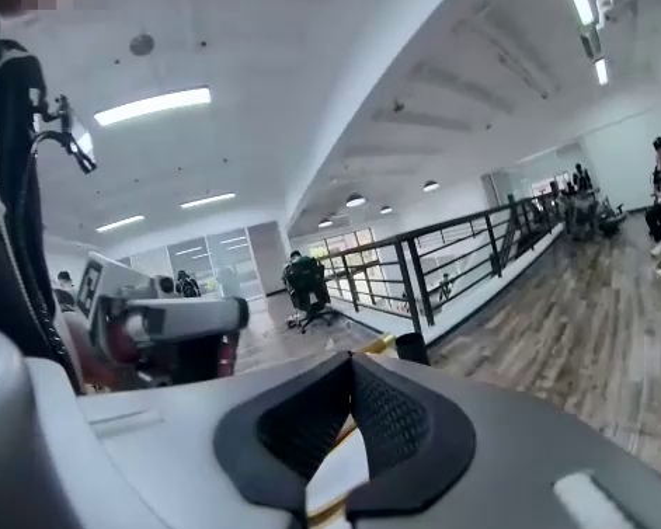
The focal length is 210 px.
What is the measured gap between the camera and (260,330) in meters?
3.770

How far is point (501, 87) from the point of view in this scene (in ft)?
9.091

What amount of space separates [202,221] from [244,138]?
265.5 centimetres

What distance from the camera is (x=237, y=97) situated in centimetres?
254.4

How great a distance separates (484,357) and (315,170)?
2.898m

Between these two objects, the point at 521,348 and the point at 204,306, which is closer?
the point at 204,306

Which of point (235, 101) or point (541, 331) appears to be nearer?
point (541, 331)

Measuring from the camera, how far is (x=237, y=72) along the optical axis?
2065 mm

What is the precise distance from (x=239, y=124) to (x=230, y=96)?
2.423 feet

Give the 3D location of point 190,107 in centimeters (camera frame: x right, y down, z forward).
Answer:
(-217.3, -228.1, 241.5)

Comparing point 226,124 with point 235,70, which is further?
point 226,124

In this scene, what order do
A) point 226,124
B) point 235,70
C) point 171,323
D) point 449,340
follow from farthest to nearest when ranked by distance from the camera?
point 226,124, point 235,70, point 449,340, point 171,323

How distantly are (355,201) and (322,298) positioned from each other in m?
3.303

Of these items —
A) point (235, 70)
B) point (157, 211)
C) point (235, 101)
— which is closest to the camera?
point (235, 70)

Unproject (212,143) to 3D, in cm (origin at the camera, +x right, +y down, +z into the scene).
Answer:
(-235.0, -228.9, 352.6)

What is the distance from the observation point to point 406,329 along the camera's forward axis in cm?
191.8

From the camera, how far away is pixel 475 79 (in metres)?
2.636

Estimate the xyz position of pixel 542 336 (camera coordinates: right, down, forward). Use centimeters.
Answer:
(152.3, 56.6, 108.4)

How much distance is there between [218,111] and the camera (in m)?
2.718

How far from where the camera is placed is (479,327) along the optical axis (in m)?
1.616

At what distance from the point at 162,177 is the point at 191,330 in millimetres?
5723

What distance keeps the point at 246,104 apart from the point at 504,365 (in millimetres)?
4382

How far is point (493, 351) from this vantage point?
1239mm
